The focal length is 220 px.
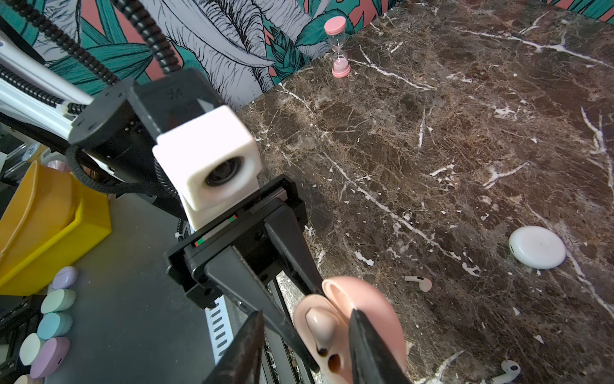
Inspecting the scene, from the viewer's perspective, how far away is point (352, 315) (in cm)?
8.7

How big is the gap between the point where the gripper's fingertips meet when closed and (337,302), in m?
0.021

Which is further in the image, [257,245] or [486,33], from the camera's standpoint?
[486,33]

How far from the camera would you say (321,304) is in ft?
0.350

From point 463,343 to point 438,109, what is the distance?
0.352 metres

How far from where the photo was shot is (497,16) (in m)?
0.452

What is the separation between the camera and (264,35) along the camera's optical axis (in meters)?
0.521

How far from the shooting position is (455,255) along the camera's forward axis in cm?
29.6

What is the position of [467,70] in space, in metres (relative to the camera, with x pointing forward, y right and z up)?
(0.417, 0.316, 0.235)

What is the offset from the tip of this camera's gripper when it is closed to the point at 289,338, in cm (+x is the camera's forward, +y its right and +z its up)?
(1.7, -0.7, -1.7)

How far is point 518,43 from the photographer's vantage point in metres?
0.409

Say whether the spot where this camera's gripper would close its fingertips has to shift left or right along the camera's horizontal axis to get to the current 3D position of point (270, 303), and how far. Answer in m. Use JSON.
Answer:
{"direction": "left", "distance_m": 0.018}

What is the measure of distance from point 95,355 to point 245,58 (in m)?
0.654

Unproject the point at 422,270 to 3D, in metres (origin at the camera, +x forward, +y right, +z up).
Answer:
(0.299, 0.165, -0.093)

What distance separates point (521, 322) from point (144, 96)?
1.296ft

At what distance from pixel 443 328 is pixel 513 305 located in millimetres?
85

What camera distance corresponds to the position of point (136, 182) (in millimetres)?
161

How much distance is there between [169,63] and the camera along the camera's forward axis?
10.9 centimetres

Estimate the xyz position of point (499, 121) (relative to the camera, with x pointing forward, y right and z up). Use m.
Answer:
(0.357, 0.324, 0.122)

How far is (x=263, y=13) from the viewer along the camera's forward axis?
1.607 feet

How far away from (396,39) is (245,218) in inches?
22.88

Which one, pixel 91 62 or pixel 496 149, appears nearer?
pixel 91 62

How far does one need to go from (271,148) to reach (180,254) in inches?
14.49

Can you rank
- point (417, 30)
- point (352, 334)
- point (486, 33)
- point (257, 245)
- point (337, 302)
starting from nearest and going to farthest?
1. point (352, 334)
2. point (337, 302)
3. point (257, 245)
4. point (486, 33)
5. point (417, 30)

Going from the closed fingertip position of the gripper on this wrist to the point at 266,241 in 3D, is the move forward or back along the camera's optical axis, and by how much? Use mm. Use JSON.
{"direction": "forward", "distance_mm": 61}

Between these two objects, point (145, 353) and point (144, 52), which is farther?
point (144, 52)

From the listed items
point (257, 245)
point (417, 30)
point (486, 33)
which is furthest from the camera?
point (417, 30)
